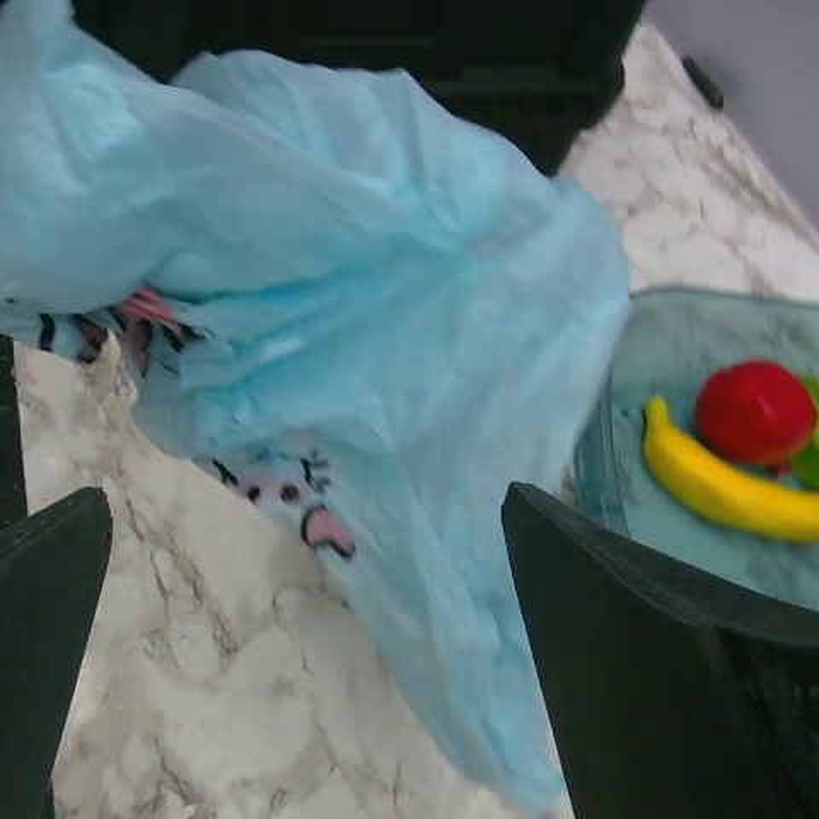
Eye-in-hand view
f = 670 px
> Suppose the picture is shown in a mirror. Does the banana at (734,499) then appear on the left?
A) no
B) yes
B)
> If I pad the canvas so the banana ends up centred, which side needs no padding, right or left?
A) right
B) left
B)
> If a hand at the photo's centre reaches for the dark red fruit at (755,408), does it go right or left?
A) left
B) right
B)
> Counting pixel columns from the left edge, does the dark red fruit at (755,408) come after the middle column?
A) yes
B) no
A)
